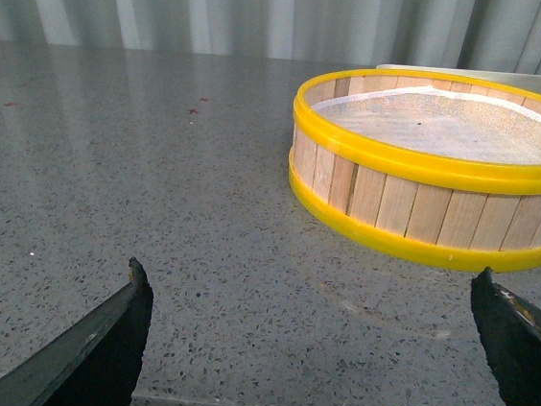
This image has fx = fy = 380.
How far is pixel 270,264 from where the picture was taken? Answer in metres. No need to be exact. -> Approximately 0.22 m.
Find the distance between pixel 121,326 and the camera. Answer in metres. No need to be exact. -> Approximately 0.08 m.
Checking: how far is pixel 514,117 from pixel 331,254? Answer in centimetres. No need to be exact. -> Approximately 24 cm.
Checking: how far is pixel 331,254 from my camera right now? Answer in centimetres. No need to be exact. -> Approximately 23 cm.
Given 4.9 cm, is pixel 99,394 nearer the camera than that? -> No.
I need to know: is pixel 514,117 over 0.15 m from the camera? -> Yes.
